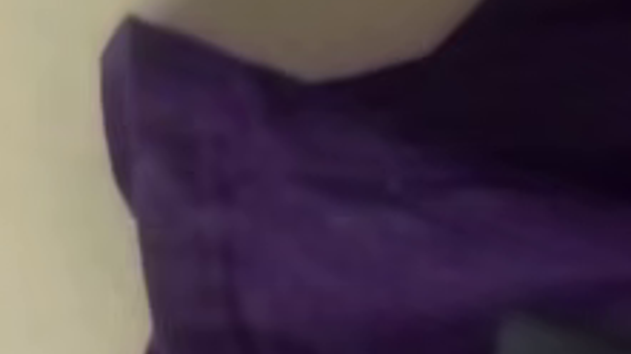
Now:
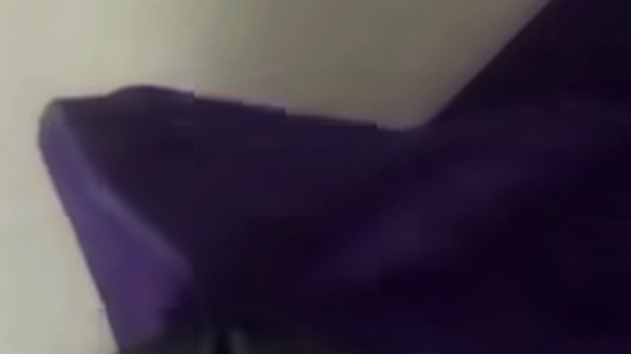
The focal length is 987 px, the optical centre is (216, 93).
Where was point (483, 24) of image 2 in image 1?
out of view
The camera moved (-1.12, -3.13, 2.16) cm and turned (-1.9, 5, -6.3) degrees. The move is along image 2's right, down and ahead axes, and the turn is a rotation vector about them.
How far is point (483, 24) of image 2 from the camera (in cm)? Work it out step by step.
Match in image 1: out of view, so can't triangulate
Depth by eye ≈ 30.1 cm
